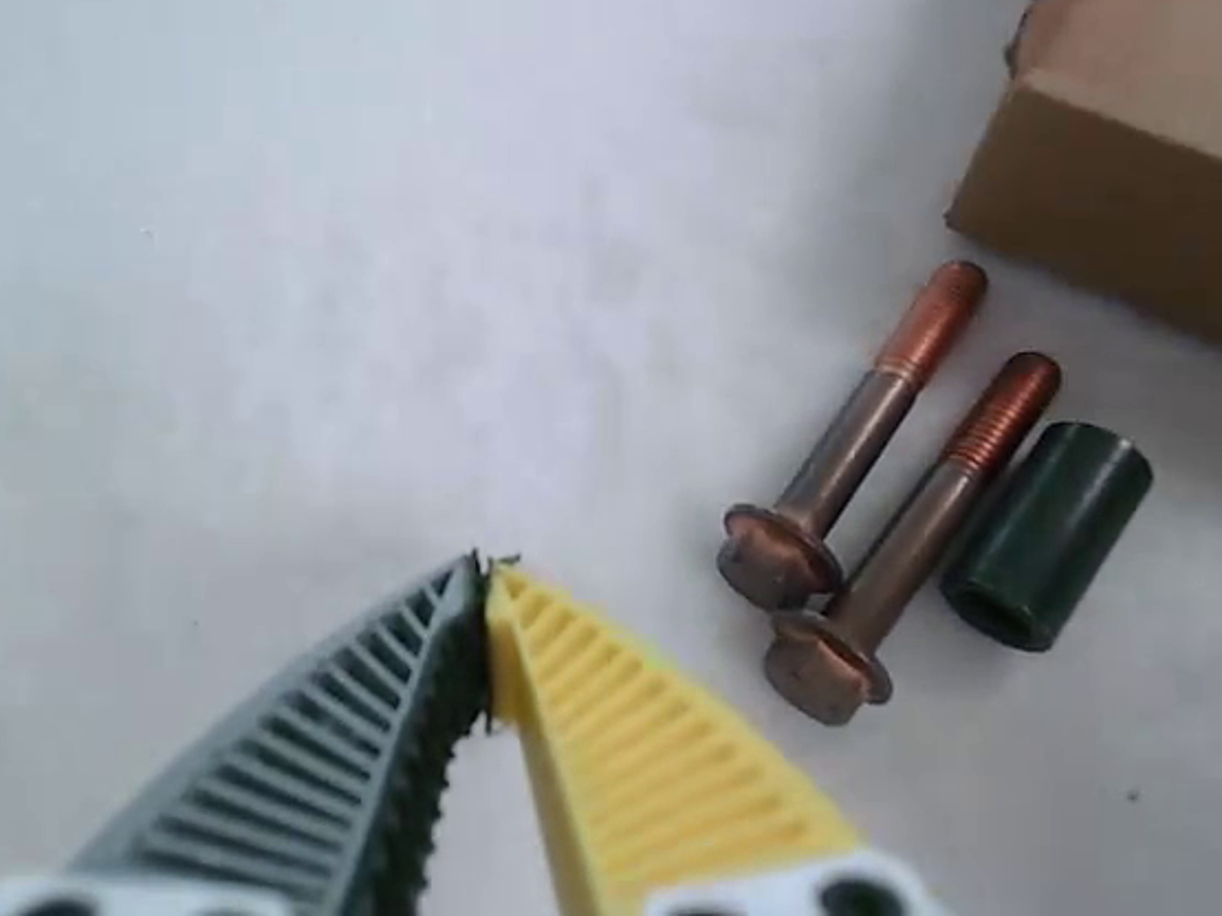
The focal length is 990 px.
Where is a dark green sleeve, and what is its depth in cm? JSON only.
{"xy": [1049, 531], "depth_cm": 14.8}
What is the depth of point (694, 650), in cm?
16.1
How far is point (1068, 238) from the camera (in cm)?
17.1
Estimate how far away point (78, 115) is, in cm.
21.2
